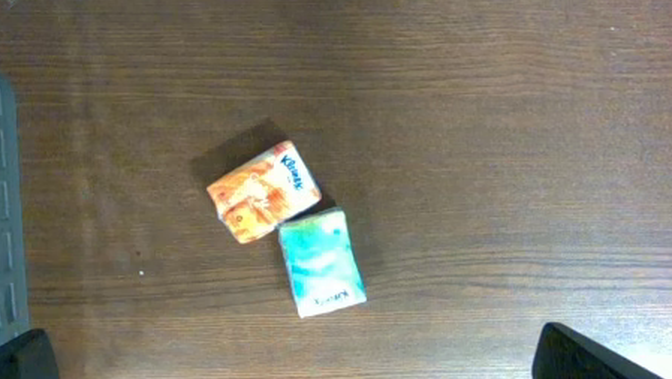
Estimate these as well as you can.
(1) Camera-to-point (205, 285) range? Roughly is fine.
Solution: Point (205, 285) sits about 39cm away.
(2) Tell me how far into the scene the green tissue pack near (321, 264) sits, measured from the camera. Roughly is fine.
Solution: That's 37cm.
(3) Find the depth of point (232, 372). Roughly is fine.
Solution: Point (232, 372) sits about 40cm away.
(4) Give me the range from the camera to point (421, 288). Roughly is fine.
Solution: Looks like 41cm.
